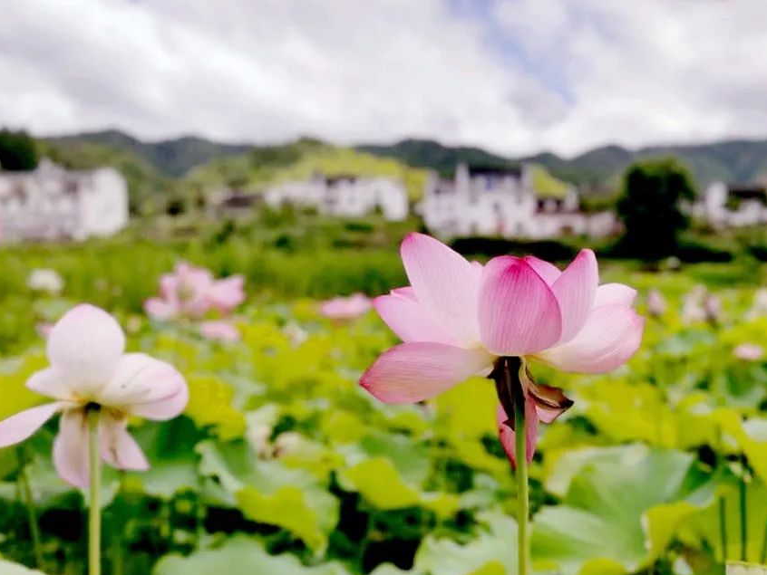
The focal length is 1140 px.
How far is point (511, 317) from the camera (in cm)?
84.8
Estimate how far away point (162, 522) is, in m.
1.497
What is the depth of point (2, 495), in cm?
135.5
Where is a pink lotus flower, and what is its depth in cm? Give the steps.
Location: (500, 329)
Edge pixels: (391, 329), (642, 322)
Size in pixels = √((642 - 391)² + (329 - 322)²) = 251 px
Real size ≈ 19.0 cm
Distance = focal length · real size / size in pixels = 1140 · 19.0 / 251 = 86.3 cm
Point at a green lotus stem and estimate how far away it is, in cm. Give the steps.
Location: (30, 508)
Edge pixels: (20, 447), (41, 569)
Size in pixels = √((41 - 20)² + (569 - 447)²) = 124 px
Real size ≈ 14.0 cm
Distance = focal length · real size / size in pixels = 1140 · 14.0 / 124 = 128.7 cm
